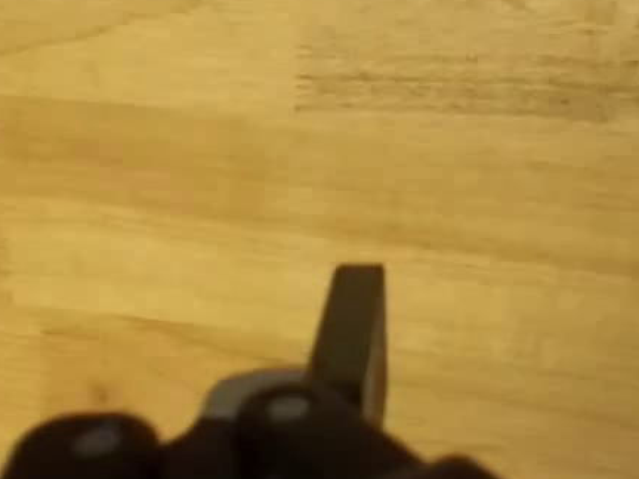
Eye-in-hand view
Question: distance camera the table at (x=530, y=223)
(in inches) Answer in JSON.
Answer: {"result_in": 13.5}

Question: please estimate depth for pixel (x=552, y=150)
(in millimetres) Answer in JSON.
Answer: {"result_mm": 333}

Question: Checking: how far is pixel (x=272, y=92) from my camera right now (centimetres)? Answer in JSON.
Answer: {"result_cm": 36.2}

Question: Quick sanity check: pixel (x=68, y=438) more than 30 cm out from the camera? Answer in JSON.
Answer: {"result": false}

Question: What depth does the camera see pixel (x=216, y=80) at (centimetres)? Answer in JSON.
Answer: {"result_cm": 36.8}

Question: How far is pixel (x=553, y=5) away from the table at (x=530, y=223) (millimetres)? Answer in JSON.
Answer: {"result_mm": 70}

